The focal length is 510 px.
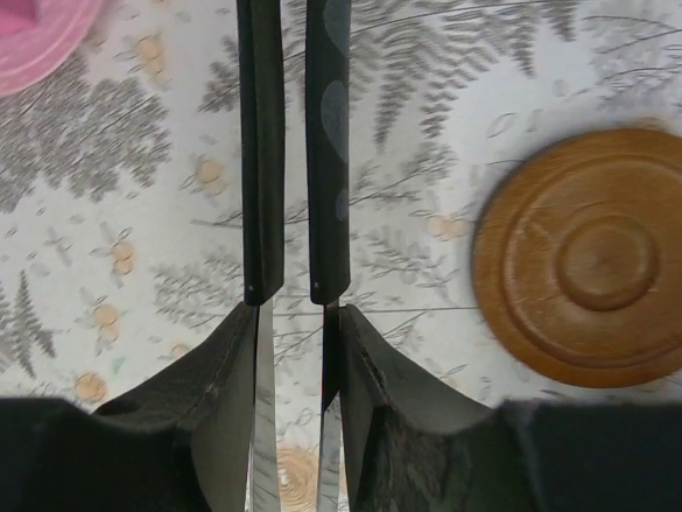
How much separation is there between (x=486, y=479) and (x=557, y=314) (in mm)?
203

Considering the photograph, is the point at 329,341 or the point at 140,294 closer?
the point at 329,341

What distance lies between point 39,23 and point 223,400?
0.701ft

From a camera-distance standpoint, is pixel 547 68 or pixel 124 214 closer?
pixel 547 68

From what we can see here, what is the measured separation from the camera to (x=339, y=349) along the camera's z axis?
126mm

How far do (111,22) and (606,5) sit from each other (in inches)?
8.12

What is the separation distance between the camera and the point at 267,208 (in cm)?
11.9

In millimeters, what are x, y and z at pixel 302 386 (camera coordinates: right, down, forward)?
(-19, 65, 250)

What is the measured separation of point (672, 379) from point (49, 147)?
1.008 feet

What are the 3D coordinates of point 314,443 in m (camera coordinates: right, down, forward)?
(-0.014, 0.095, 0.256)

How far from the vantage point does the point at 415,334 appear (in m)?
0.239

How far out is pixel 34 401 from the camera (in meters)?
0.034

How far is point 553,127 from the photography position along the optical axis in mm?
214

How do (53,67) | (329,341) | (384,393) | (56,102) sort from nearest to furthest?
(384,393), (329,341), (53,67), (56,102)

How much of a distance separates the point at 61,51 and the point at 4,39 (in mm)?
39

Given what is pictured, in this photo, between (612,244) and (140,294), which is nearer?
(612,244)

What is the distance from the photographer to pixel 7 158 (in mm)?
235

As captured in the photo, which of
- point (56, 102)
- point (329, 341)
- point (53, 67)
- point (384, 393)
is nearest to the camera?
point (384, 393)

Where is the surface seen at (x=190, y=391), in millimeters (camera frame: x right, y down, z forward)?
(-25, 22, 81)

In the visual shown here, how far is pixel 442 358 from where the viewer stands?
0.241 metres

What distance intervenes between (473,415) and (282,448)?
209 millimetres

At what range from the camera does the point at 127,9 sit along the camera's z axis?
0.704ft

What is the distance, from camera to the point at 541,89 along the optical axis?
21.1 cm
